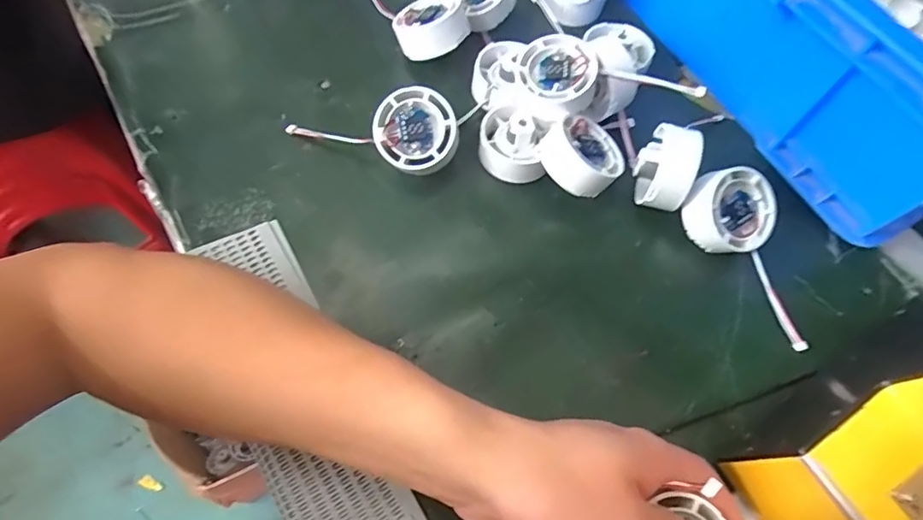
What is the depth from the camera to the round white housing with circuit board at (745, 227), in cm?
33.3
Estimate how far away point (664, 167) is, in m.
0.33
